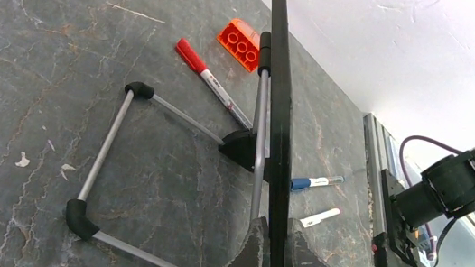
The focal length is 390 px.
Query: Should the hand be moved left or right to match up with the marker at (x=194, y=61)?
Result: Left.
Query: How far does the orange half-round block sit from the gripper fingertips? Roughly is fine. Don't use digits.
Result: Forty centimetres.
Query: tcp to the marker at (x=194, y=61) along the approach axis, how far
Roughly is fine. Don't use digits.
Result: Twenty-eight centimetres.
